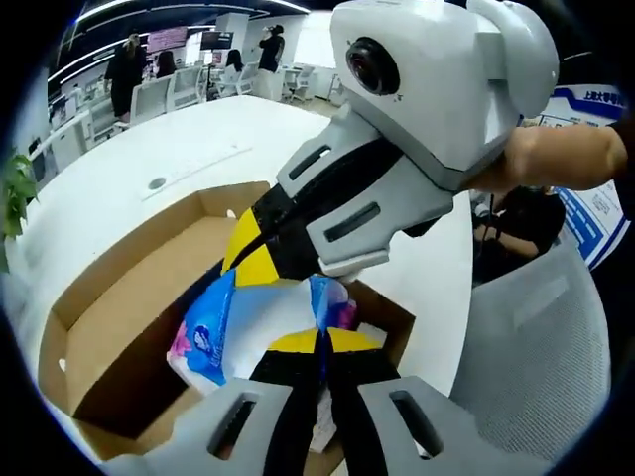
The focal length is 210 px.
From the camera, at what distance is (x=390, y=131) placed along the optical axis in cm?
7.9

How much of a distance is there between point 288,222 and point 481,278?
104.0cm

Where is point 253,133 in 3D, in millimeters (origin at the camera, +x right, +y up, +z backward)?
(-204, 291, -523)

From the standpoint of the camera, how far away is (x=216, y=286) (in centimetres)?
11.0

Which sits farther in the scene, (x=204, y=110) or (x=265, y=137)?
(x=204, y=110)

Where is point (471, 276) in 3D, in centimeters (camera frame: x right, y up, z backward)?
(28.4, -7.9, -32.8)

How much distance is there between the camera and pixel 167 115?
58.1cm

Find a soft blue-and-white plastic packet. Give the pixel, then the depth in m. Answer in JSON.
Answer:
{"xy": [243, 322], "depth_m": 0.102}

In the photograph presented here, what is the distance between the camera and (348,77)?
0.236 ft

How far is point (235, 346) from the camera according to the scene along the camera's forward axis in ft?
0.326

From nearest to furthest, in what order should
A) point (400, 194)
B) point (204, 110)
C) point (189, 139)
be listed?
point (400, 194), point (189, 139), point (204, 110)

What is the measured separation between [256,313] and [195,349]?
4.7 centimetres

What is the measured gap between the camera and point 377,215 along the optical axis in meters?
0.084

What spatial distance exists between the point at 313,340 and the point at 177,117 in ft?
2.953

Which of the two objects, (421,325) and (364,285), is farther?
(421,325)

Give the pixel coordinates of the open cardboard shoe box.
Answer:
(129,248)

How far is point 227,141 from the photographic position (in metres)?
0.465

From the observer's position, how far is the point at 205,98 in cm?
236.6

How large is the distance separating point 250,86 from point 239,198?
131.19 inches

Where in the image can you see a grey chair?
(536,368)

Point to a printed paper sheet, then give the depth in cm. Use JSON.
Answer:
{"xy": [371, 329], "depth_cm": 16.3}
